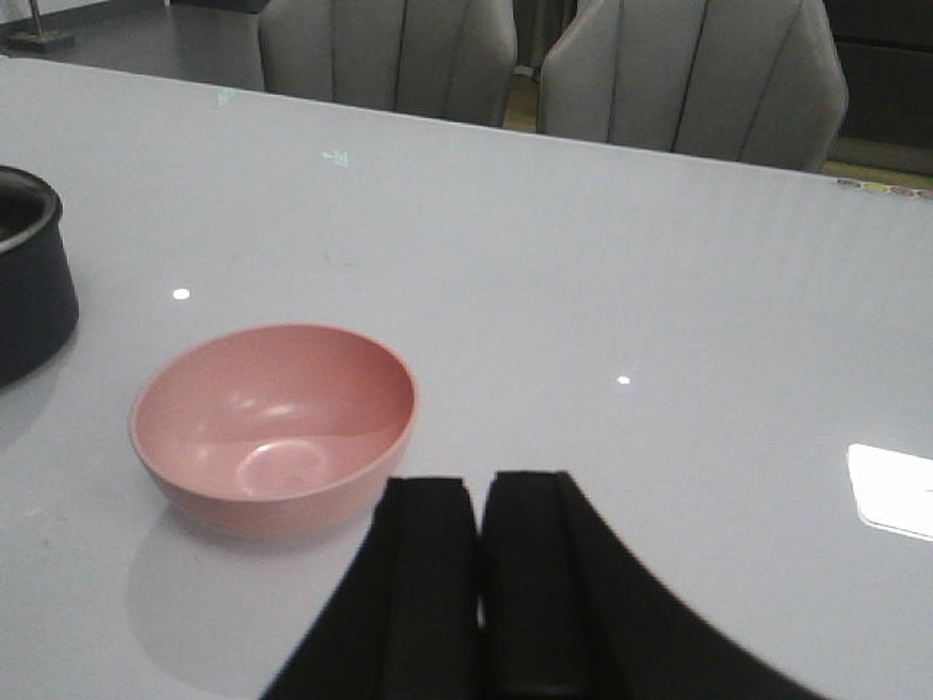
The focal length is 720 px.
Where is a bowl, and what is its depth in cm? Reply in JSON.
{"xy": [270, 430], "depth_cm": 39.9}
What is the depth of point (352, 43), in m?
1.355
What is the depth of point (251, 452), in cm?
38.9
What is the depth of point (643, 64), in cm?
122.6
